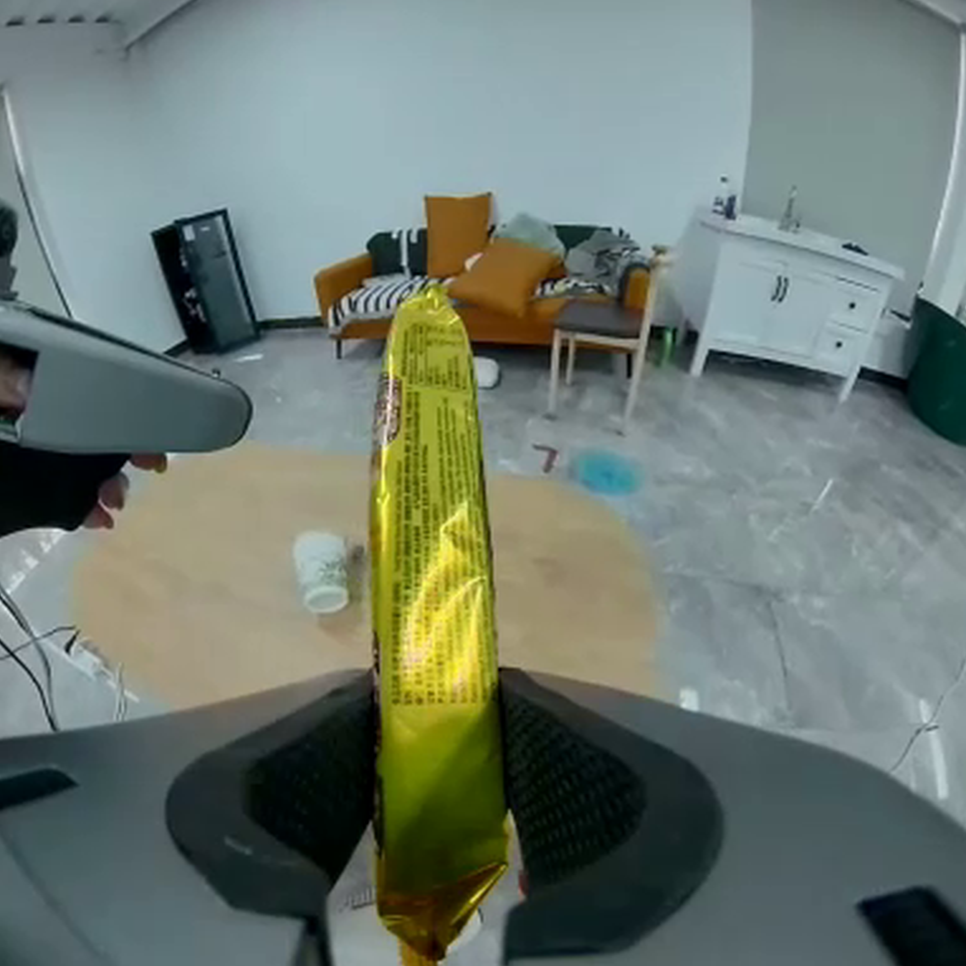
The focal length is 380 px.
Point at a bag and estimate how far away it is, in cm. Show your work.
Pixel: (431, 570)
Opposite edges: (376, 641), (498, 639)
Size in pixels = √((498 - 376)² + (641 - 639)²) = 122 px
Actual size ≈ 3.2 cm
Depth = focal length × actual size / size in pixels = 380 × 3.2 / 122 = 10.0 cm
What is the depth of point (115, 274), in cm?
208.4
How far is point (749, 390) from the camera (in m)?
1.62
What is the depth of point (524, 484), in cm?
60.2
